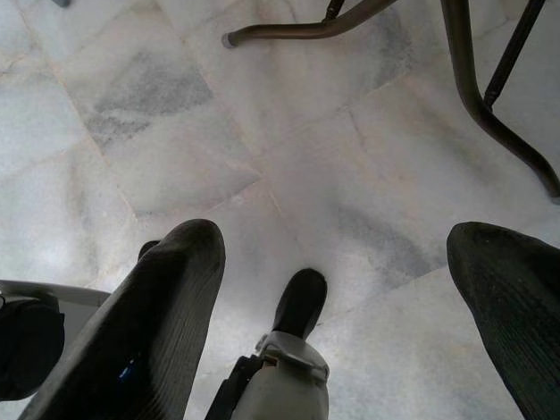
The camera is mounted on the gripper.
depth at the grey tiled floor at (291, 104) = 66cm
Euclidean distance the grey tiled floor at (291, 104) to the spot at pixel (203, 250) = 61cm
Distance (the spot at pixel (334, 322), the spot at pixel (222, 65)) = 52cm
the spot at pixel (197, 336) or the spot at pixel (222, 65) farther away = The spot at pixel (222, 65)
